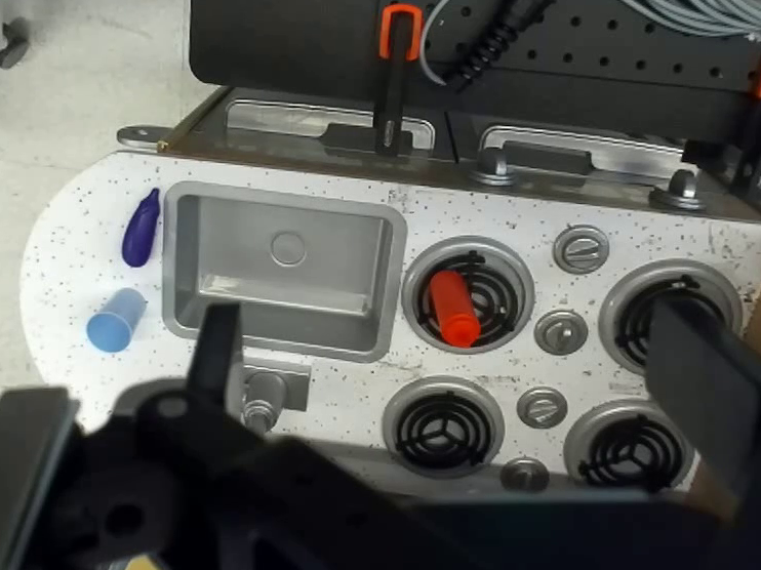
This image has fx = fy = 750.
If the burner at (441,420) were stacked directly on top of the purple toy eggplant at (141,231), which way would the burner at (441,420) have to shift sideways in the image: left or right?
[1] left [2] right
1
If the burner at (441,420) and the purple toy eggplant at (141,231) are sorted by x with reverse=False, which ends up last, the purple toy eggplant at (141,231) or the burner at (441,420)?
[1] the burner [2] the purple toy eggplant
1
Suppose a fan blew on the blue cup at (113,323) from the side that faces away from the centre of the picture. Which way would it get pushed, left or right?
[1] right [2] left
1
